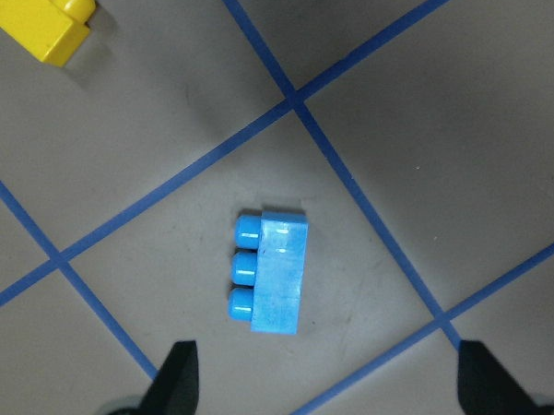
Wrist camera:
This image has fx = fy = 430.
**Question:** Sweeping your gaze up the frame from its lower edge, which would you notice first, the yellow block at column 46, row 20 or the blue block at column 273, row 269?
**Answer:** The blue block.

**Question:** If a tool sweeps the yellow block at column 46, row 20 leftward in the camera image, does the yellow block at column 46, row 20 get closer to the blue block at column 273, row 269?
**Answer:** No.

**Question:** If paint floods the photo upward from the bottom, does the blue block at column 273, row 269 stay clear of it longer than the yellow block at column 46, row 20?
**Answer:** No.

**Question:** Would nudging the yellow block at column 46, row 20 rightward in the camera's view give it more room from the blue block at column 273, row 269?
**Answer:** No.

